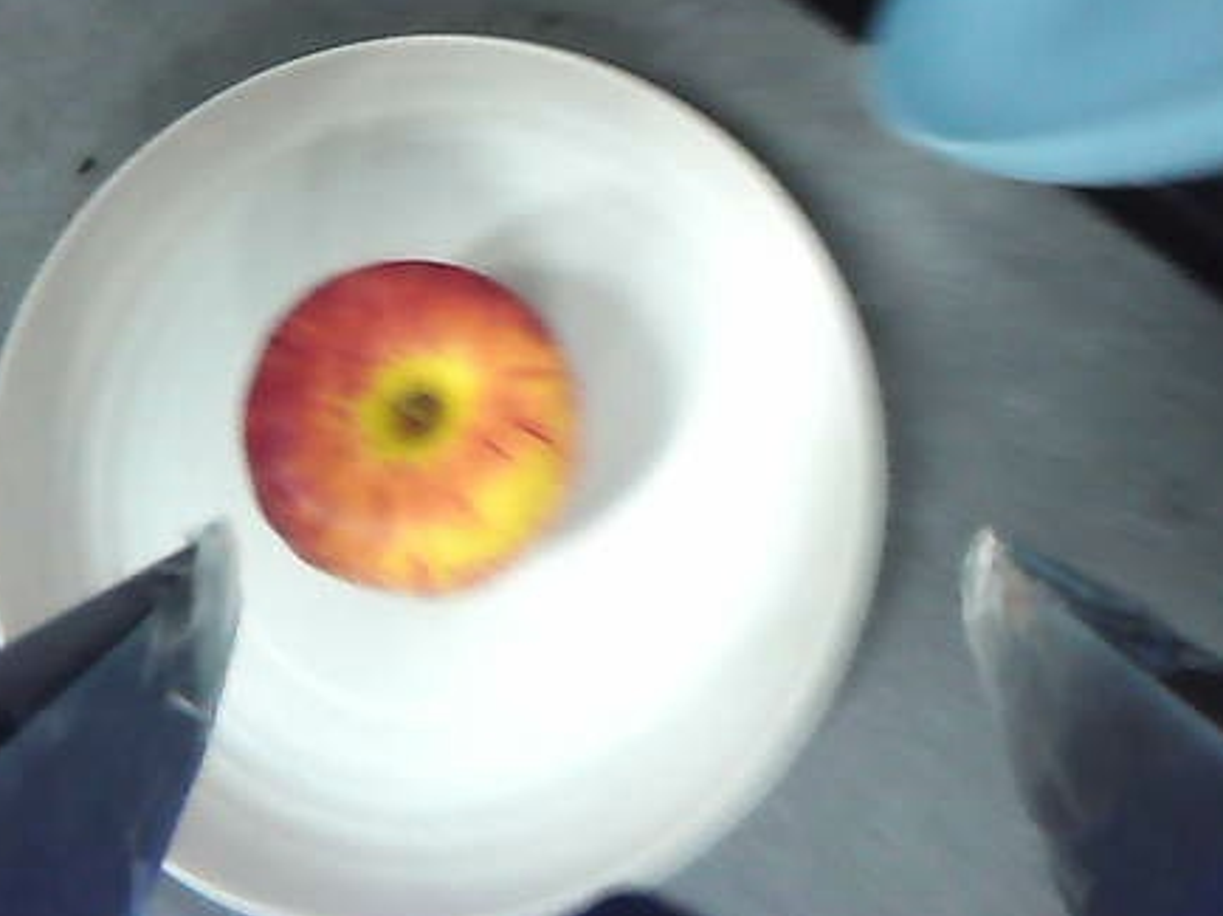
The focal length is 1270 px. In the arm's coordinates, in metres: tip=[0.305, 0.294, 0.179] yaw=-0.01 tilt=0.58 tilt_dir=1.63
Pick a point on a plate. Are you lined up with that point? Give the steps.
Plate: pixel (438, 770)
Spot straight below the gripper: (632, 579)
Error right in the image ≈ -0.045 m
Error up in the image ≈ -0.042 m
Image right, in the arm's axes = (cos(yaw), sin(yaw)) = (cos(-0.01), sin(-0.01)) = (1.000, -0.010)
Image up, in the arm's axes = (-sin(yaw), cos(yaw)) = (0.010, 1.000)
Move = error right · image right + error up · image up = -0.045 · (1.000, -0.010) + (-0.042) · (0.010, 1.000) = (-0.045, -0.042) m
Target = tip + move = (0.305, 0.294) + (-0.045, -0.042) = (0.260, 0.252) m
Length of the move = √((-0.045)² + (-0.042)²) = 0.062 m
Lined up (within 0.02 m)? 0.062 ≥ 0.02, so no
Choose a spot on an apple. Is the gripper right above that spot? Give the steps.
Apple: pixel (407, 424)
Spot straight below the gripper: (632, 579)
Error right in the image ≈ -0.042 m
Error up in the image ≈ 0.029 m
Image right, in the arm's axes = (cos(yaw), sin(yaw)) = (cos(-0.01), sin(-0.01)) = (1.000, -0.010)
Image up, in the arm's axes = (-sin(yaw), cos(yaw)) = (0.010, 1.000)
Move = error right · image right + error up · image up = -0.042 · (1.000, -0.010) + 0.029 · (0.010, 1.000) = (-0.042, 0.029) m
Target = tip + move = (0.305, 0.294) + (-0.042, 0.029) = (0.263, 0.323) m
Length of the move = √((-0.042)² + 0.029²) = 0.051 m
Lined up (within 0.02 m)? 0.051 ≥ 0.02, so no
